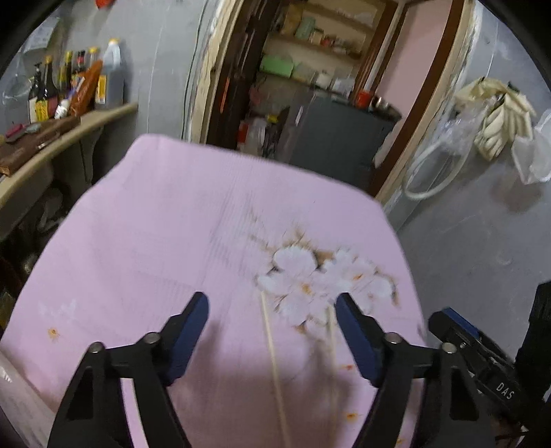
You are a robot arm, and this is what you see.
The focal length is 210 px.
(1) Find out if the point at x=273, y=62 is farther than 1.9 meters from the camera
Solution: no
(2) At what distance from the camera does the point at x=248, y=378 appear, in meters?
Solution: The point at x=248, y=378 sits about 0.136 meters away.
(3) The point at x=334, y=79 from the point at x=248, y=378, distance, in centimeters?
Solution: They're about 191.1 centimeters apart.
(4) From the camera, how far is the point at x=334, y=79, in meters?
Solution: Looks like 1.308 meters.
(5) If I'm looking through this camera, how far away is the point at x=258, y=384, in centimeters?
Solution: Roughly 13.4 centimeters from the viewpoint.
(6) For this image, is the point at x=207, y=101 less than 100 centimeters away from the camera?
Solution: yes
